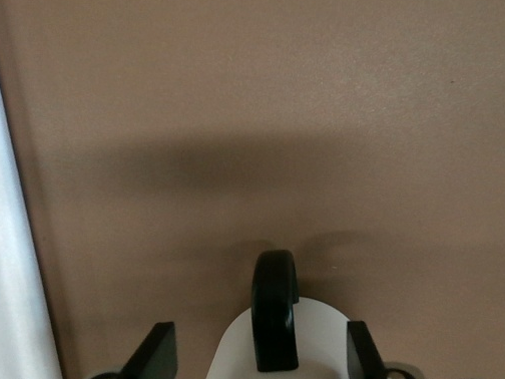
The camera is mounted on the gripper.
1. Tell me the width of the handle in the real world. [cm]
1.6 cm
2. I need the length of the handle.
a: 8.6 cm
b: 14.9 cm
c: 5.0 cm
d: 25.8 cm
c: 5.0 cm
